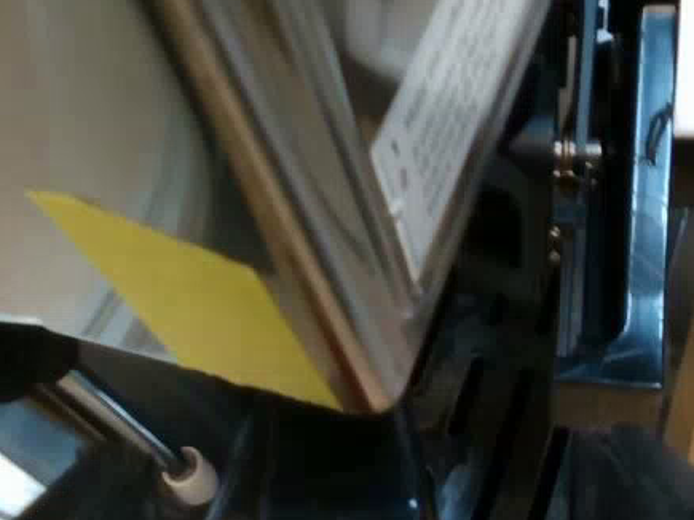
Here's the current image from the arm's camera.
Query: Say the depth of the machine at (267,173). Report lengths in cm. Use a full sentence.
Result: From the viewpoint of this photo, the machine at (267,173) is 8.4 cm away.
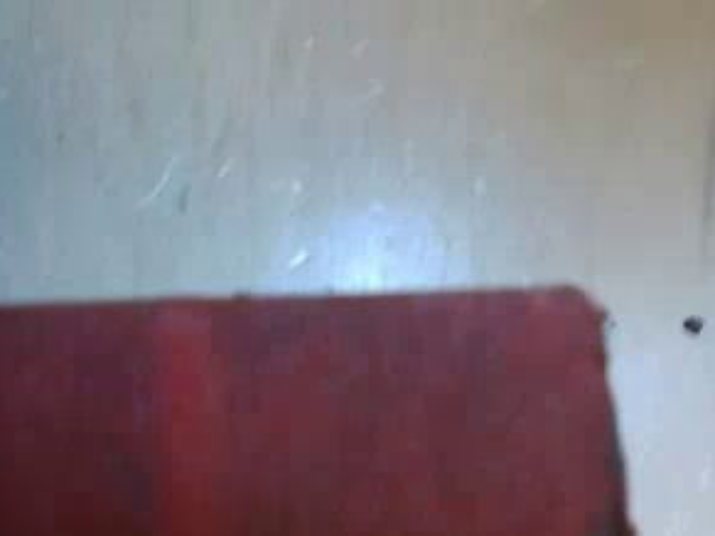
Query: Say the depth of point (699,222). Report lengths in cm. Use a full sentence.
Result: From the viewpoint of this photo, point (699,222) is 28.3 cm away.
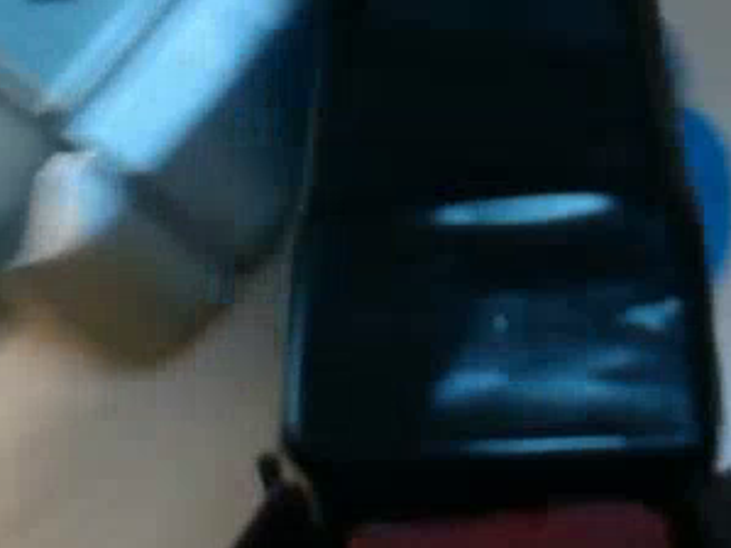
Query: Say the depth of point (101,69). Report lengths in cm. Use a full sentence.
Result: From the viewpoint of this photo, point (101,69) is 24.1 cm away.
